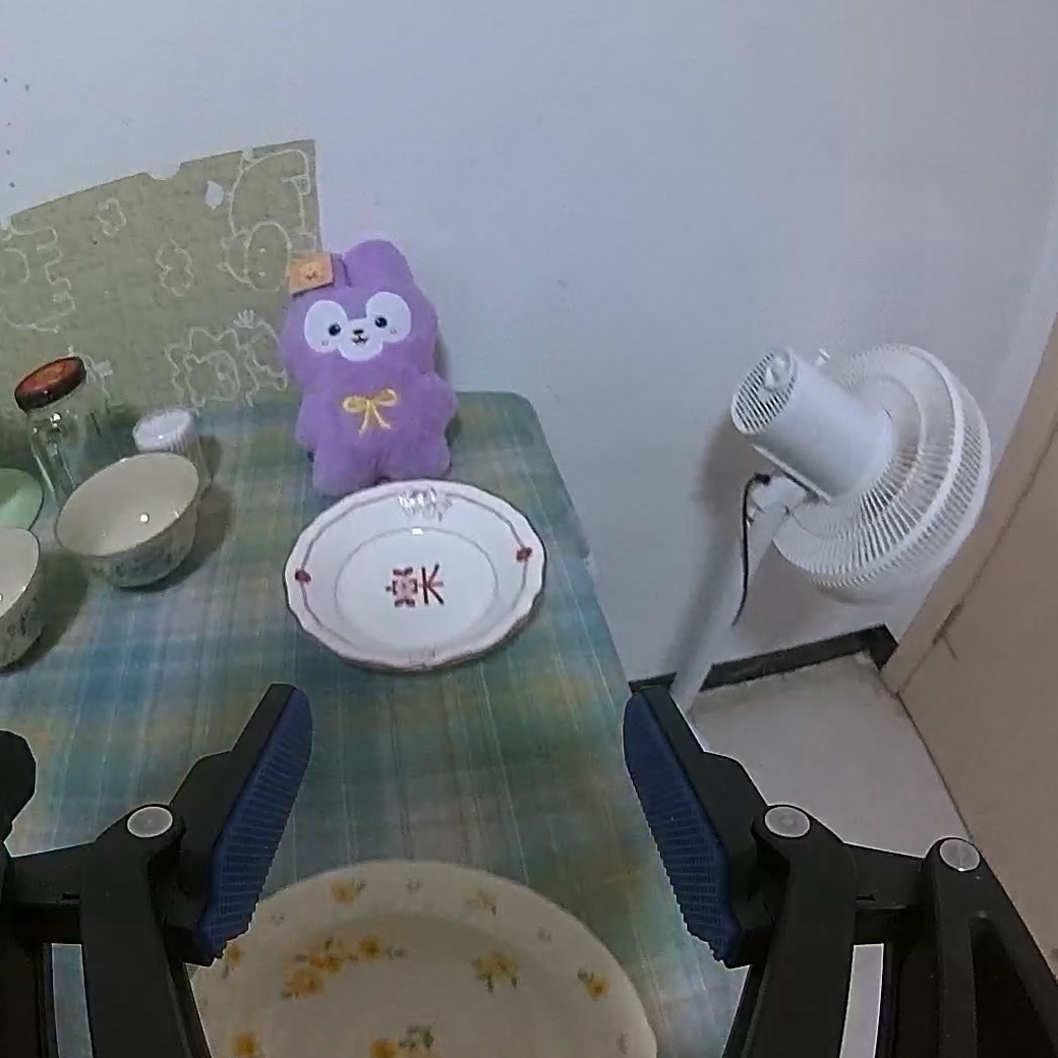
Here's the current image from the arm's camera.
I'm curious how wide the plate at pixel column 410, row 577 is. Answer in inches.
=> 6.8
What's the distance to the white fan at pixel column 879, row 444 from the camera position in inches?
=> 20.0
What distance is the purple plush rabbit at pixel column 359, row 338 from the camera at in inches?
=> 19.2
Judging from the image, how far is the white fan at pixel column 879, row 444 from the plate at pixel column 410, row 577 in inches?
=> 18.1
